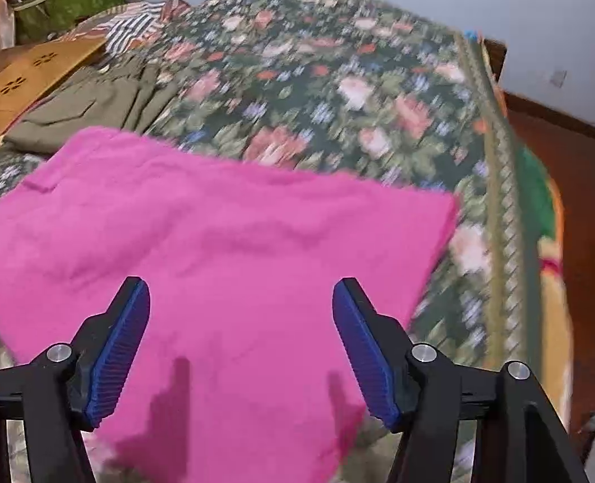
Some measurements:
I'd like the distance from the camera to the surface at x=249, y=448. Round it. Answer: About 6 in from the camera.
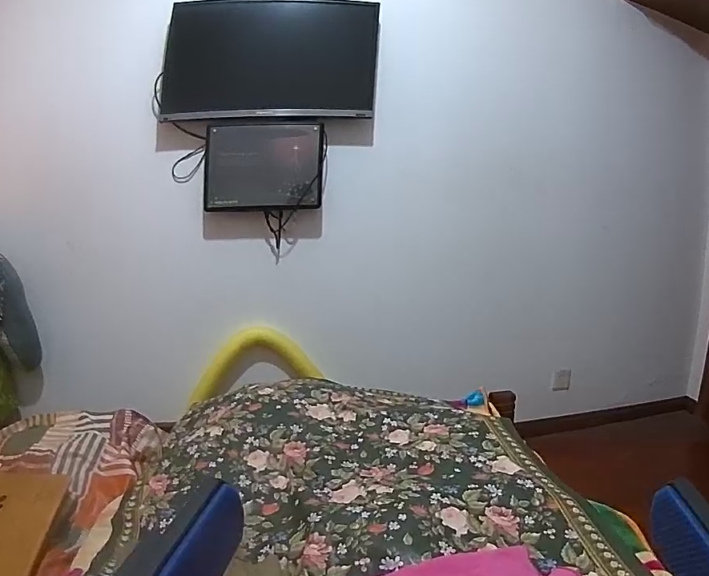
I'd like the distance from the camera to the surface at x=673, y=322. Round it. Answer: About 82 in from the camera.
